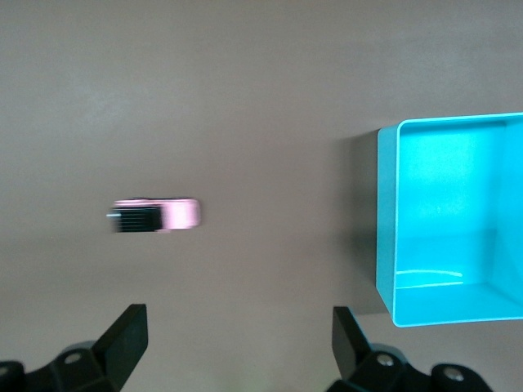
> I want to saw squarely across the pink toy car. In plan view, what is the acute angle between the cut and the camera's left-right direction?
86°
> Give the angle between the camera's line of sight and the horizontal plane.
78°
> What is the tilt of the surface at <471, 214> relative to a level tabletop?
0°
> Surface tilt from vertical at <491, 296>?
5°
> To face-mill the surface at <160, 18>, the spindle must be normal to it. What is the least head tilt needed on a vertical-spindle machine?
0°
